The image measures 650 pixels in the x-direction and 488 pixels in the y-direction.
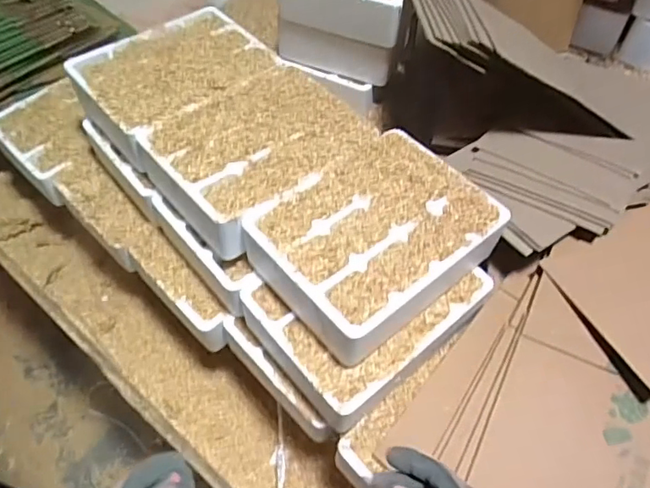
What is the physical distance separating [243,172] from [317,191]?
89 millimetres

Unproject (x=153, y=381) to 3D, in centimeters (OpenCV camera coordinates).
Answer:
(-25.9, 20.7, 77.8)

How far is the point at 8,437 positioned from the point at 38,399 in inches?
4.29

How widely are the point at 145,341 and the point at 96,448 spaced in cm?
71.0

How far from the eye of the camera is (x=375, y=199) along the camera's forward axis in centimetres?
57.1

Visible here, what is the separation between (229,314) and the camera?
25.43 inches

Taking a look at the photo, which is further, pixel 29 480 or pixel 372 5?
pixel 29 480

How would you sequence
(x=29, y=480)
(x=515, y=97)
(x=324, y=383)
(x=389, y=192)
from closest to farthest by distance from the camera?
(x=324, y=383), (x=389, y=192), (x=515, y=97), (x=29, y=480)

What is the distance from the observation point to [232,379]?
780mm

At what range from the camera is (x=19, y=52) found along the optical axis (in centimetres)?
83.3

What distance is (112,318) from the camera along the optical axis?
851 mm

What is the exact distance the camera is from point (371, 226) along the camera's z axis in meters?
0.551

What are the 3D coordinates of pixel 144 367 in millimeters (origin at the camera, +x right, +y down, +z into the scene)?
(-279, 190, 797)

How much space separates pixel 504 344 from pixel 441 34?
356 millimetres

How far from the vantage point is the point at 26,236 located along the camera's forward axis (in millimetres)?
950

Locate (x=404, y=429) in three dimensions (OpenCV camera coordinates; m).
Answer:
(0.088, 0.205, 0.570)

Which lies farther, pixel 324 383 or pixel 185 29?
pixel 185 29

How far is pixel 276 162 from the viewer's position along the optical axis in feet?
1.955

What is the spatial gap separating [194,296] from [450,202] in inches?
13.35

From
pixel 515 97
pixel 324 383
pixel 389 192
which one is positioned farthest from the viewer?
pixel 515 97

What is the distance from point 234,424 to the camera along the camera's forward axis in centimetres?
76.6

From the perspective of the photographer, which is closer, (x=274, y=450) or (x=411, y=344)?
(x=411, y=344)

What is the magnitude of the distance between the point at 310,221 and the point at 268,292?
98 mm
